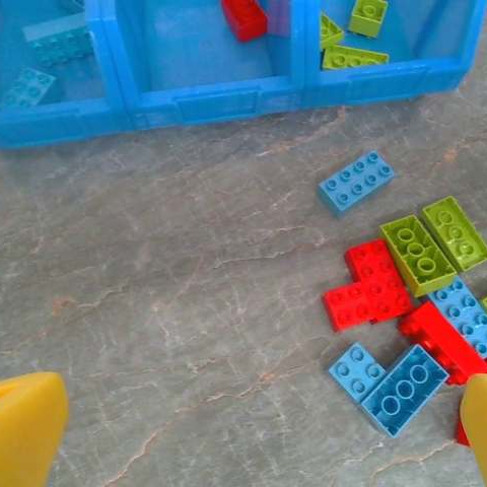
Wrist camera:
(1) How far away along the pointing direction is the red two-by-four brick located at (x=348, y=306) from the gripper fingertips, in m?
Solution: about 0.195 meters
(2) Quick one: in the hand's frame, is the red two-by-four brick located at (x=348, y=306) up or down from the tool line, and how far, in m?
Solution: down 0.110 meters
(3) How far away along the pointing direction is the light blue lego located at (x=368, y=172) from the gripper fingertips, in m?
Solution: about 0.281 meters
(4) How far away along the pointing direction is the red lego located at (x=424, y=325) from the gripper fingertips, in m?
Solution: about 0.175 meters
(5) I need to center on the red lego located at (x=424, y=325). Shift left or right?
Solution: right
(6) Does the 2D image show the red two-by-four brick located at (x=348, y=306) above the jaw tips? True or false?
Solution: true
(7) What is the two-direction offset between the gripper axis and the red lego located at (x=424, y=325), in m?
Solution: right 0.121 meters / down 0.113 meters
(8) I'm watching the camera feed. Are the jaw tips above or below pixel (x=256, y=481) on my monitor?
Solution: above
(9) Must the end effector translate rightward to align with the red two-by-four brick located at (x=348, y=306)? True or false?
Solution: true
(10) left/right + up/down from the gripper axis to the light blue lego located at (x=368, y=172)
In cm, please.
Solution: right 9.3 centimeters / down 2.6 centimeters
